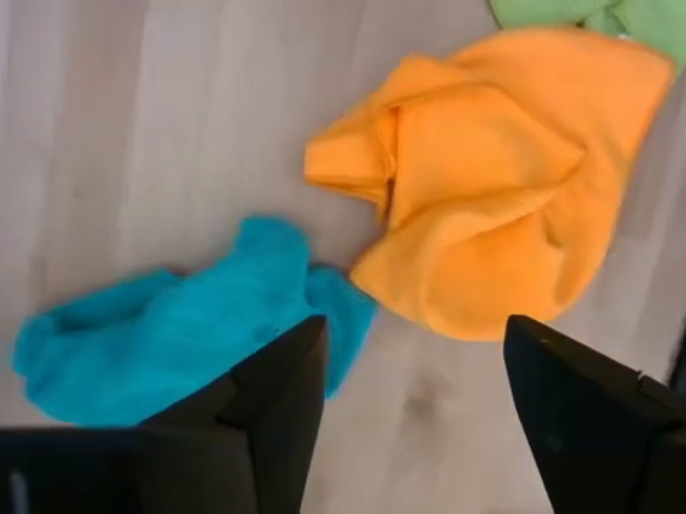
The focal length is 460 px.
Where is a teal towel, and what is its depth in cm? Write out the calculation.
Location: (185, 336)
Opposite edges: (14, 346), (366, 296)
Size in pixels = √((366 − 14)² + (346 − 296)²) = 356 px
Real size ≈ 23.8 cm
Depth = focal length × real size / size in pixels = 460 × 23.8 / 356 = 30.8 cm
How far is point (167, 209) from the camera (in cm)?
32.8
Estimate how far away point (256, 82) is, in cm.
32.0
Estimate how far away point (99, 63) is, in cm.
30.5
